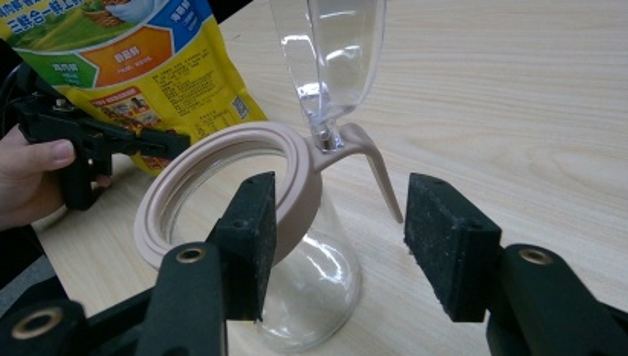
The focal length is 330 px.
Q: Measured from the camera, is point (74, 153) farther than point (110, 19)? Write 1 for yes and 0 for no.
A: 1
Q: the bag at (133, 46) or point (405, 93) nearer to camera
A: the bag at (133, 46)
Q: What's farther from the viewpoint: point (57, 255) or point (439, 284)?
A: point (57, 255)
Q: What's the camera's distance to point (491, 25)? Round it. Spell it out.
A: thirty-three centimetres
Q: Estimate the true distance between point (57, 255) and the bag at (133, 46). Round it. Spell it out.
A: twenty-one centimetres
Q: what is distance between point (405, 93) and point (51, 228)
Round it. Spell it out.
A: thirty-seven centimetres
